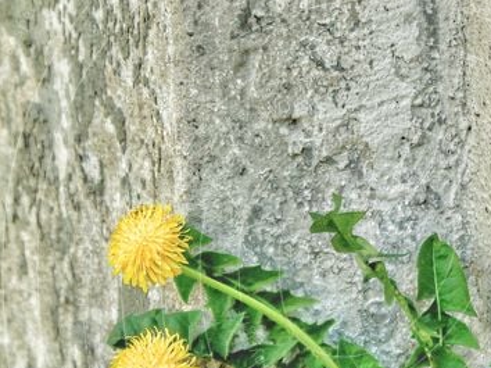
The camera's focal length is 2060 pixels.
From this vantage point, how far off is the serrated leaf located at [157, 322]?
94.5 cm.
